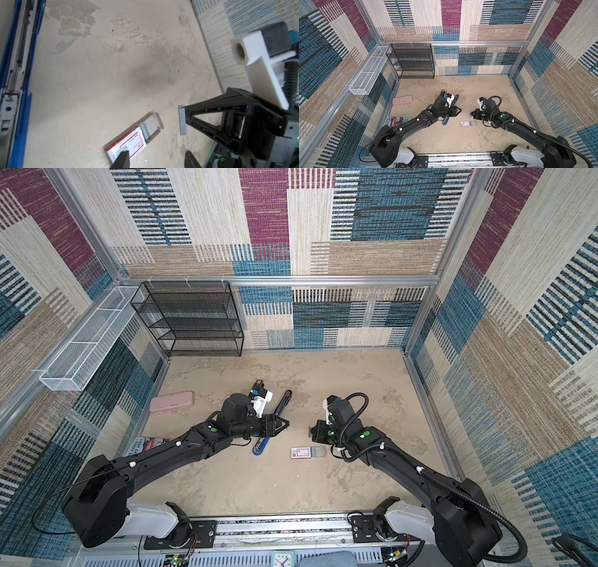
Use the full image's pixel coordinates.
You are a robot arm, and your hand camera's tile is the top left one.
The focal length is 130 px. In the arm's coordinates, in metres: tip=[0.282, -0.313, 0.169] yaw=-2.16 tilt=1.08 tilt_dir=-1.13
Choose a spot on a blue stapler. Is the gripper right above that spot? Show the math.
Blue stapler: at (15, 71)
Going straight down, the gripper lands at: (83, 150)
Error right in the picture: about -0.093 m
Error up in the picture: about 0.078 m
Picture right, in the arm's axes = (cos(yaw), sin(yaw)) = (cos(-2.16), sin(-2.16)) = (-0.556, -0.831)
Picture up, in the arm's axes = (-sin(yaw), cos(yaw)) = (0.831, -0.556)
Move = error right * picture right + error up * picture up = -0.093 * (-0.556, -0.831) + 0.078 * (0.831, -0.556) = (0.117, 0.034) m
Target = tip + move = (0.282, -0.313) + (0.117, 0.034) = (0.399, -0.279) m
Distance to move = sqrt(0.117^2 + 0.034^2) = 0.122 m
Lined up (within 0.02 m)? 0.122 >= 0.02, so no
